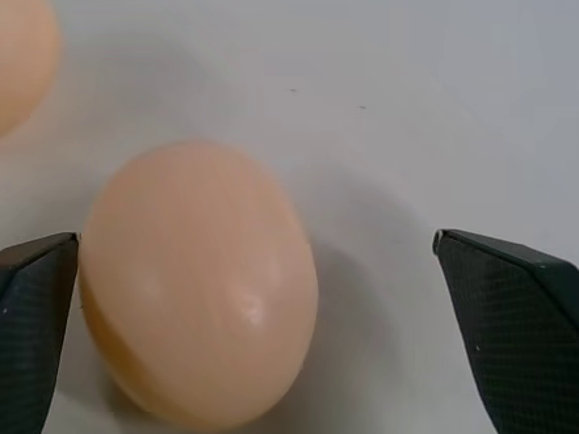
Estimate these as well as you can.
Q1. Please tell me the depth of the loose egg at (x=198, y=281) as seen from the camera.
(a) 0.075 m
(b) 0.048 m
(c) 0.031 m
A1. a

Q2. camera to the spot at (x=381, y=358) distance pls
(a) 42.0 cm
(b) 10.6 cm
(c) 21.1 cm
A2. b

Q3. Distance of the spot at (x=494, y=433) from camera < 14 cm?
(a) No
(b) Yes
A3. b

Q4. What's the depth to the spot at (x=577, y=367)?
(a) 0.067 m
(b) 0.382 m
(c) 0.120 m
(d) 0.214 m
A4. a

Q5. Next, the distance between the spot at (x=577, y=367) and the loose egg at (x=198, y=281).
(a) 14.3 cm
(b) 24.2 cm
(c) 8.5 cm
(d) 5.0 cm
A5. d

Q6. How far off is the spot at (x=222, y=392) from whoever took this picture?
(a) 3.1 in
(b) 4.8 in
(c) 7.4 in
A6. a

